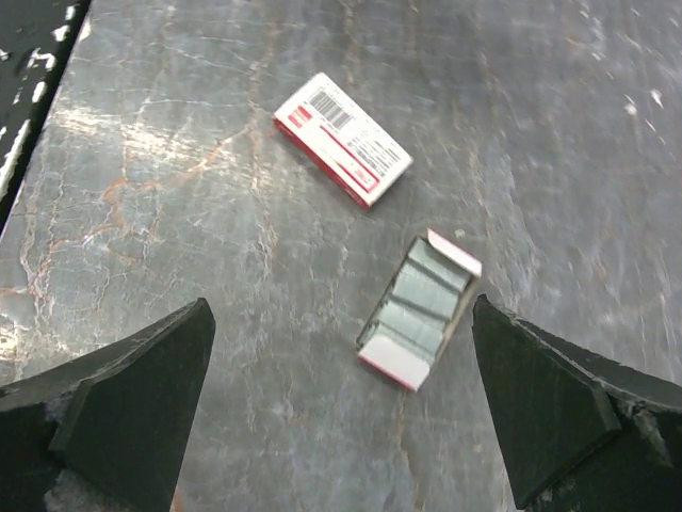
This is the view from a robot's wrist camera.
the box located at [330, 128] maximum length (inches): 2.7
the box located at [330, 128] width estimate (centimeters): 3.8
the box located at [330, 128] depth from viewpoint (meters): 0.239
